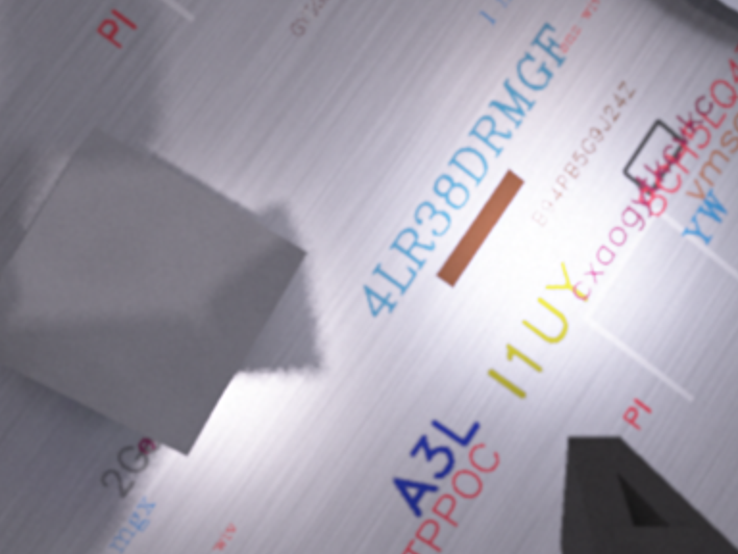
What is the direct line distance between the spot at x=719, y=383 and the block at x=135, y=293? No need to be exact. Tell me briefly. -> Roughly 21 cm.
Let me check the distance from the spot at x=22, y=481 to the spot at x=73, y=149. No need to be exact. Tell me briefly. -> My estimate is 10 cm.
Could you estimate how far the spot at x=185, y=160 is from the camera? No need to be exact. Tell me briefly. -> The depth is 30 cm.
the depth at the block at x=135, y=293? No need to be exact. Tell me briefly. -> Close to 24 cm.
I'd like the distance from the camera to the spot at x=22, y=481. No need to be exact. Tell me briefly. -> Maybe 29 cm.
Checking: how far is the spot at x=460, y=258 from the spot at x=185, y=160? No need to be exact. Tell me briefly. -> Approximately 9 cm.
